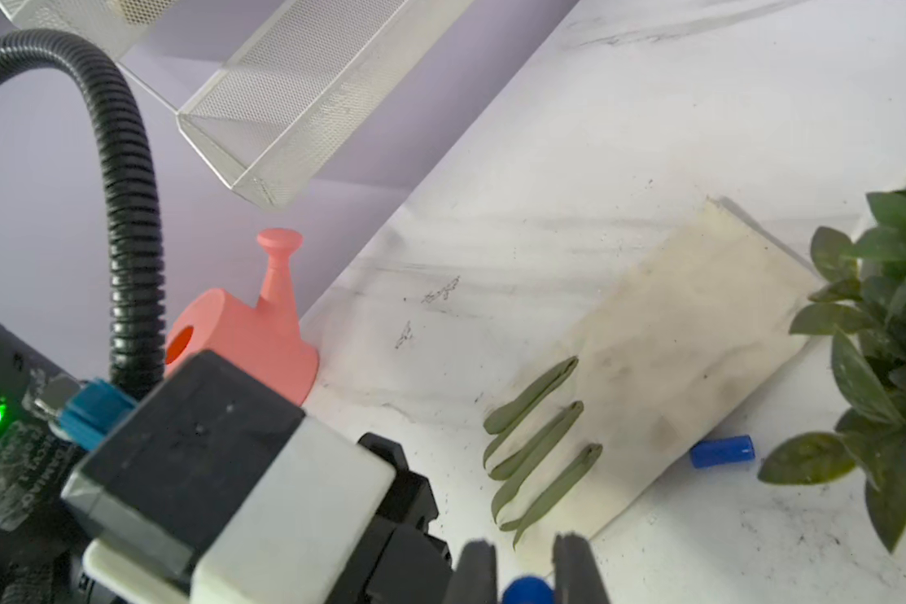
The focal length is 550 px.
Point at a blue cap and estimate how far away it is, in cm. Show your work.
Location: (711, 451)
Edges: (690, 456), (753, 446)
Apparent size = √((753 − 690)² + (456 − 446)²) = 64 px
Real size ≈ 3.5 cm
Distance from the camera = focal length × real size / apparent size = 550 × 3.5 / 64 = 30.1 cm
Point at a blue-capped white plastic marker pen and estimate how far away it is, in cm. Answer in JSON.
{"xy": [527, 597], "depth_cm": 7.8}
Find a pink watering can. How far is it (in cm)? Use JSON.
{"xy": [256, 336], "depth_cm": 53.3}
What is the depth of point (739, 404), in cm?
33.1
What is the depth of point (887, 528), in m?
0.134
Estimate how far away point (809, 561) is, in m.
0.273
